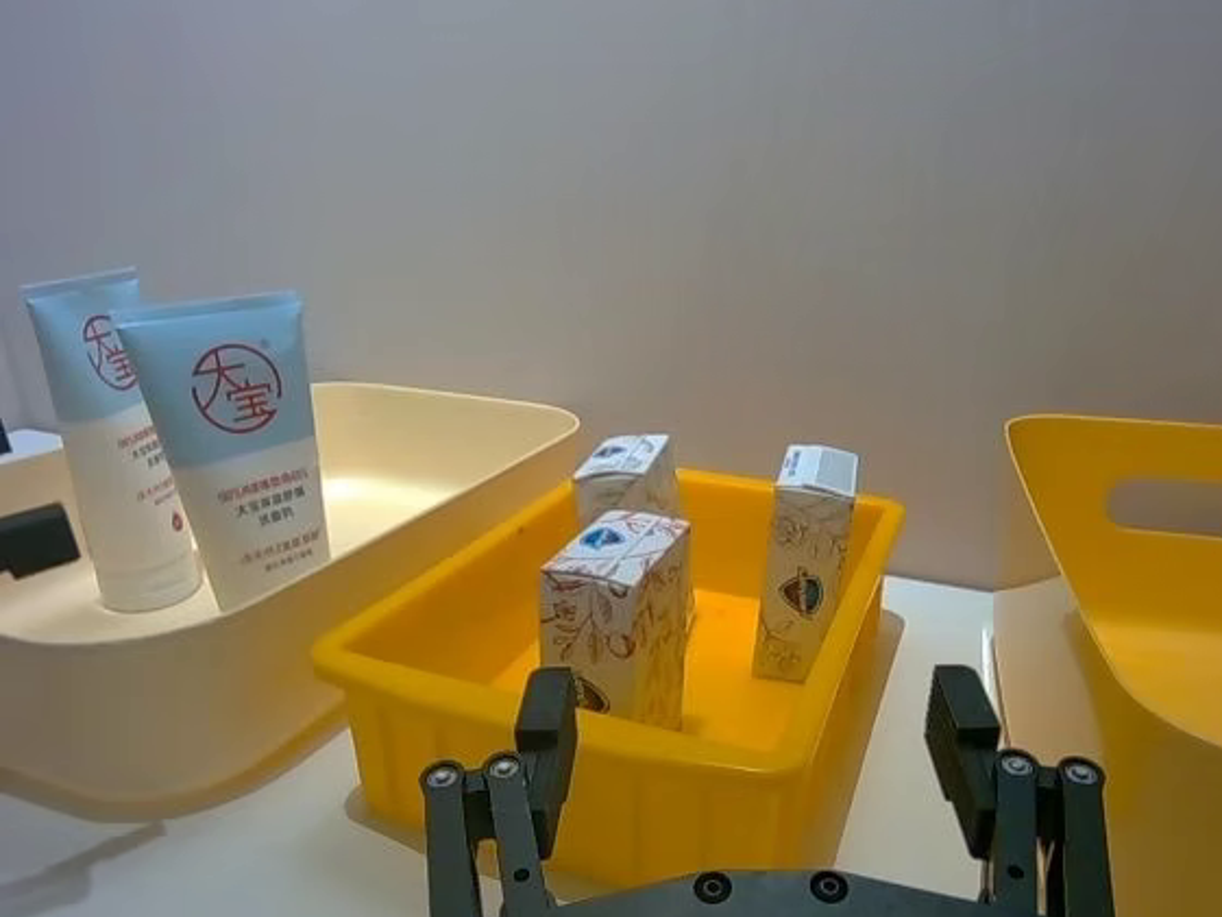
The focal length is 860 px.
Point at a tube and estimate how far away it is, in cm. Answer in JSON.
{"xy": [123, 484], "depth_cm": 43.5}
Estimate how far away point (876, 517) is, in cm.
43.6
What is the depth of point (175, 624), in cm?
45.9
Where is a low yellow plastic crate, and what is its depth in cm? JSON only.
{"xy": [748, 789], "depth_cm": 24.7}
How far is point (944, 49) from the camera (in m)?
0.42
